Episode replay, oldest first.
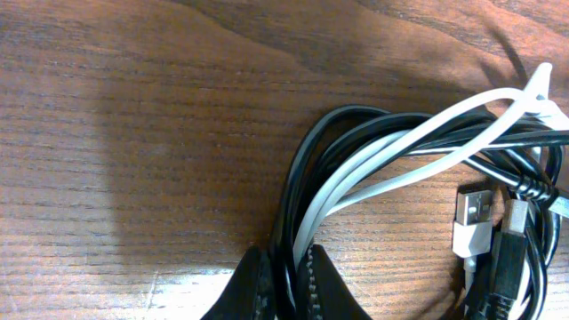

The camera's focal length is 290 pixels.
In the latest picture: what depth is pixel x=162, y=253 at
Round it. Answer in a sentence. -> The photo places pixel x=162, y=253 at a depth of 9cm.
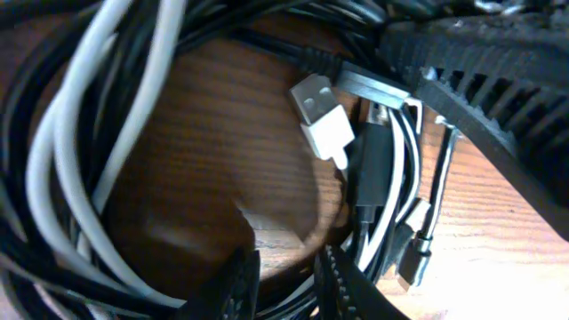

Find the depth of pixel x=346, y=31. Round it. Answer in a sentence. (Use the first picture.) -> Pixel x=346, y=31 has a depth from the camera of 9cm.
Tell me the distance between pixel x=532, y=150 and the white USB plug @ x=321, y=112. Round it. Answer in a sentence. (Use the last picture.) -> Measured point to point, pixel x=532, y=150 and the white USB plug @ x=321, y=112 are 6cm apart.
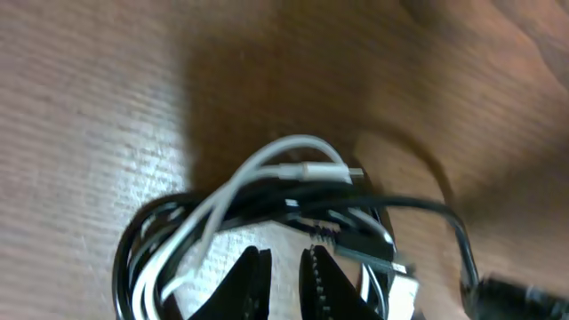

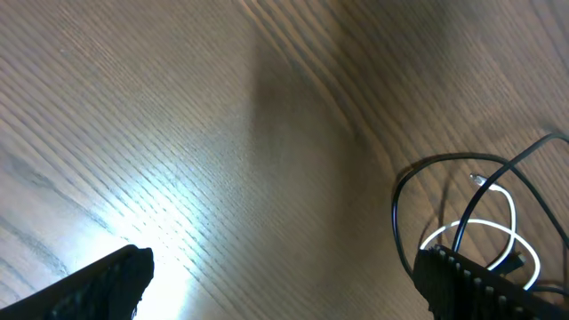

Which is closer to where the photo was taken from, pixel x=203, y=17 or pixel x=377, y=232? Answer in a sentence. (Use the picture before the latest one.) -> Depth-wise, of pixel x=203, y=17 and pixel x=377, y=232, the nearer is pixel x=203, y=17.
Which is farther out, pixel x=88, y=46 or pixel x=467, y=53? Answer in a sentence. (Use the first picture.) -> Of pixel x=88, y=46 and pixel x=467, y=53, the one sitting further away is pixel x=467, y=53.
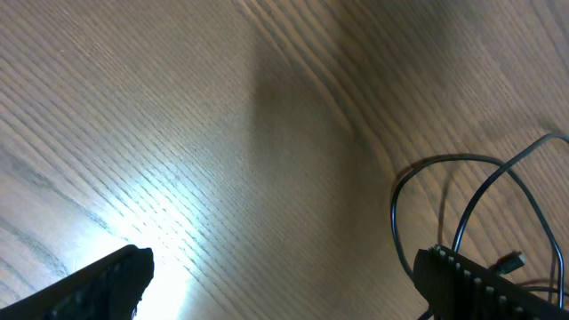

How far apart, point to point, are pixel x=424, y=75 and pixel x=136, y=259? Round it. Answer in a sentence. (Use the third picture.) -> A straight line from pixel x=424, y=75 to pixel x=136, y=259 would be 13cm long.
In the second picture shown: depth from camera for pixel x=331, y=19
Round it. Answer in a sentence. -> The range from the camera to pixel x=331, y=19 is 8cm.
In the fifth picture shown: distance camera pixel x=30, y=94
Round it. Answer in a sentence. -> Seen from the camera, pixel x=30, y=94 lies at a depth of 21cm.
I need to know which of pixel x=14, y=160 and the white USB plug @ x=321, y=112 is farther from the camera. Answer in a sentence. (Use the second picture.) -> Of pixel x=14, y=160 and the white USB plug @ x=321, y=112, the one farther from the camera is the white USB plug @ x=321, y=112.
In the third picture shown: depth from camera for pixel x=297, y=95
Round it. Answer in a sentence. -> The camera is separated from pixel x=297, y=95 by 11cm.
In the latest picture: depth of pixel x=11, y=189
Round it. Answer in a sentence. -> The range from the camera to pixel x=11, y=189 is 21cm.
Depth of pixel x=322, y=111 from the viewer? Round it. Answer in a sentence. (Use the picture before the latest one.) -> Pixel x=322, y=111 sits 24cm from the camera.
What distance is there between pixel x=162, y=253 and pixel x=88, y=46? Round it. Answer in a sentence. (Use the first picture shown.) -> distance from pixel x=162, y=253 to pixel x=88, y=46 is roughly 6cm
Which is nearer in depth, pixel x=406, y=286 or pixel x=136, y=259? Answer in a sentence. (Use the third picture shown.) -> Depth-wise, of pixel x=406, y=286 and pixel x=136, y=259, the nearer is pixel x=136, y=259.
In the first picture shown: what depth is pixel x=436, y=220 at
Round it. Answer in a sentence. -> The scene depth at pixel x=436, y=220 is 11cm.
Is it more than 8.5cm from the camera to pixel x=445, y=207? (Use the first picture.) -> yes
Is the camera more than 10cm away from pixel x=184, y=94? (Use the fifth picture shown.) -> yes
